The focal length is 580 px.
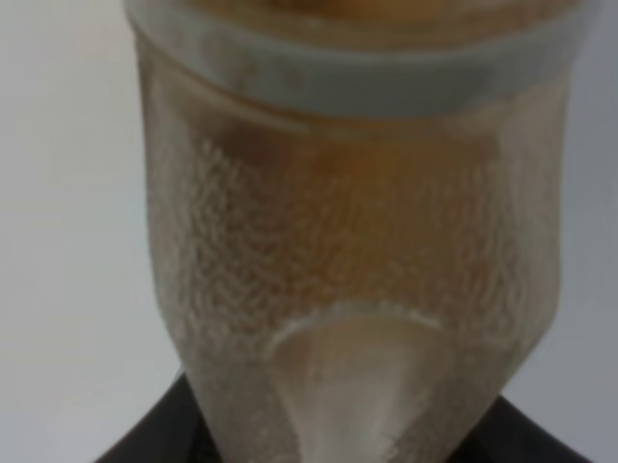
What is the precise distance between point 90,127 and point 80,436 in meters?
0.259

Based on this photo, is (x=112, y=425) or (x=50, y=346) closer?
(x=50, y=346)

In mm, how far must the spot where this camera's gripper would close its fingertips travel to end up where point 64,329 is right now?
231

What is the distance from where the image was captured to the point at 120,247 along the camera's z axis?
0.292 metres

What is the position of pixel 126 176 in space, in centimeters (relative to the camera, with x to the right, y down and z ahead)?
(-8.1, -2.7, 26.2)

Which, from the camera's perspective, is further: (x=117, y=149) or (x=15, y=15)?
(x=117, y=149)

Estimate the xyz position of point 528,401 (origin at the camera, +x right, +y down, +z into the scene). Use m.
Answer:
(0.121, 0.091, 0.320)

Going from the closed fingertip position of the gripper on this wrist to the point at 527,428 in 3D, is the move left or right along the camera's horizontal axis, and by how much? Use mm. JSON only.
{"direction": "right", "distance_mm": 26}

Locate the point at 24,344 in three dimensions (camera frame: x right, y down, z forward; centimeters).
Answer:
(-14.1, 5.5, 29.4)

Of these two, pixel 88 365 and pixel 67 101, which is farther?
pixel 88 365

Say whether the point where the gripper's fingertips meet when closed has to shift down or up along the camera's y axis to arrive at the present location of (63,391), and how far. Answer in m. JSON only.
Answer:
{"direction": "down", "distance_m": 0.062}

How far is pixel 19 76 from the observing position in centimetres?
19.6

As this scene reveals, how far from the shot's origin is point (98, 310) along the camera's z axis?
31.6 centimetres

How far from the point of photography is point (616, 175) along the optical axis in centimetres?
24.4

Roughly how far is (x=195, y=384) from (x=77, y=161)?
0.565 feet

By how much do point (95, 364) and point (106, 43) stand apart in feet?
0.691

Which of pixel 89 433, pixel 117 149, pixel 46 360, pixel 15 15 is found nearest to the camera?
pixel 15 15

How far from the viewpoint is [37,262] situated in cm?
26.1

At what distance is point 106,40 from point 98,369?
221 mm

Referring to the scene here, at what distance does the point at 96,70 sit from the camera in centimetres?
21.5

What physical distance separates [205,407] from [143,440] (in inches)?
0.43

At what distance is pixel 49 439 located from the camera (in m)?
0.377

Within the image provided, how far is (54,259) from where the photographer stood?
268 millimetres

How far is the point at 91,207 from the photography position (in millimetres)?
260

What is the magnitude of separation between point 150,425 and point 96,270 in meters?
0.225

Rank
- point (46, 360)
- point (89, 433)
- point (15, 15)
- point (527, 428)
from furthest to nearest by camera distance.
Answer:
point (89, 433) → point (46, 360) → point (15, 15) → point (527, 428)

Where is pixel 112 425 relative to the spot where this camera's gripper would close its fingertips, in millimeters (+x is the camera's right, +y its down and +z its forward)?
(-145, 107, 305)
